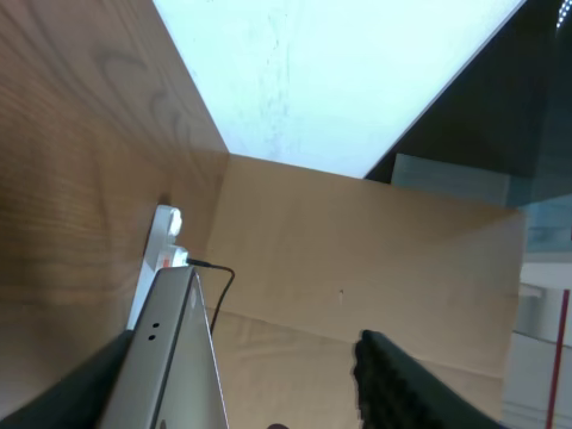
Which is nearer to us in this shot, the spot at <559, 337> or the spot at <53, 172>? the spot at <53, 172>
Camera-wise, the spot at <103, 248> or the spot at <84, 160>, which is closer? the spot at <84, 160>
Does the spot at <274, 350> lie beyond 20 inches of the camera? Reply YES or NO. YES
how far between the spot at <559, 337> and the spot at <103, 248>
[inches] 127.2 inches
